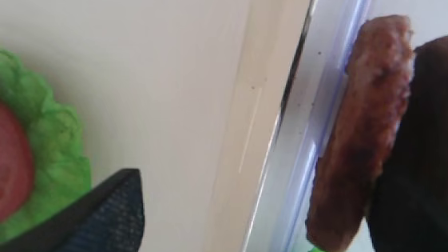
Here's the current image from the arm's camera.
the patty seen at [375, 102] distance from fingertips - 4.6 centimeters
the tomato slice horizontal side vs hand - left
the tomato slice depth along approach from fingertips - 5.9 centimeters
